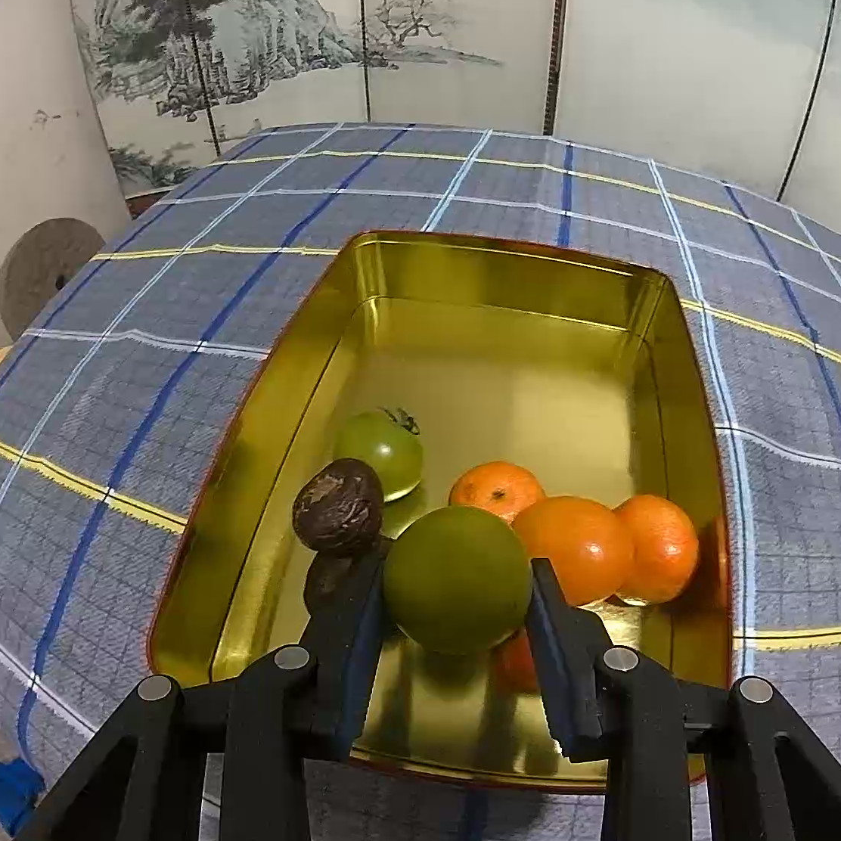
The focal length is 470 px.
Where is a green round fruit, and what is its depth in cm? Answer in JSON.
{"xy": [457, 572], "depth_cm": 10.0}
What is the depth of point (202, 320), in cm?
26.8
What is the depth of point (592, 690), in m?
0.072
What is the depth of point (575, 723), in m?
0.066
